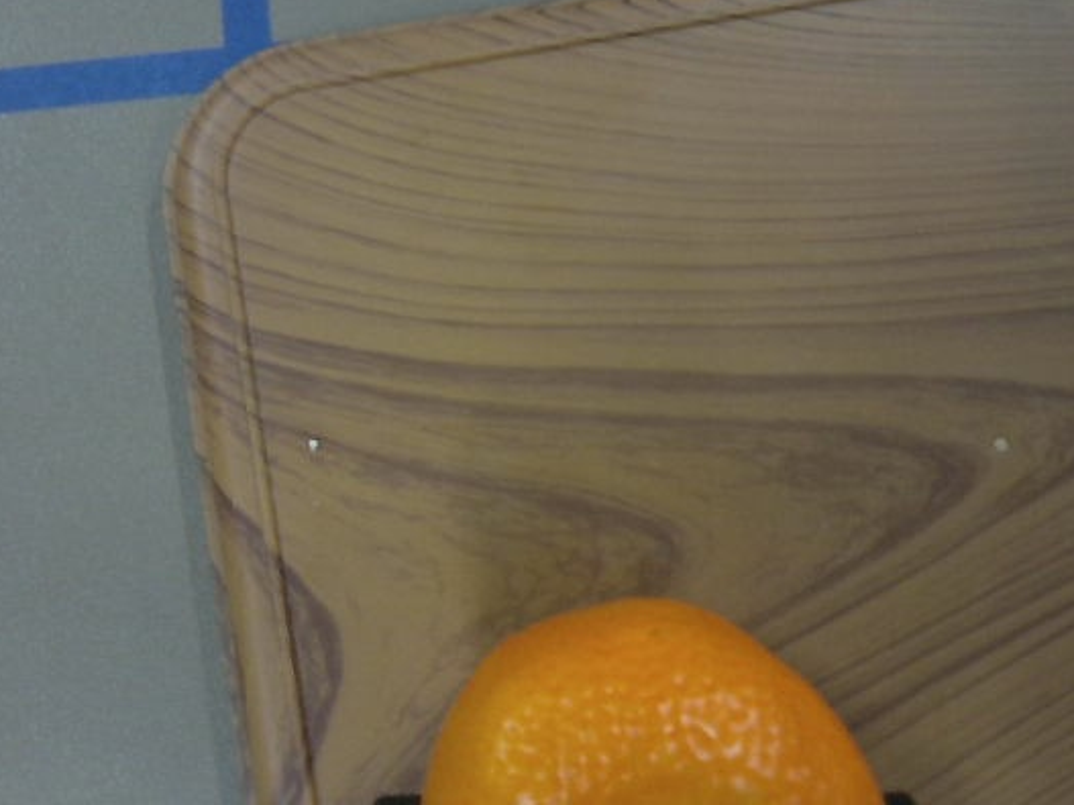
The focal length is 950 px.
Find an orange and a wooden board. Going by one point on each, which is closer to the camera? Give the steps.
Orange: pixel (634, 702), depth ≈ 13.6 cm
Wooden board: pixel (779, 296), depth ≈ 18.8 cm
Comparison: 13.6 < 18.8
Closer: orange
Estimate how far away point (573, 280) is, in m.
0.187
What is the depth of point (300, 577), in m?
0.175
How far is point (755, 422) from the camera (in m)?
0.184
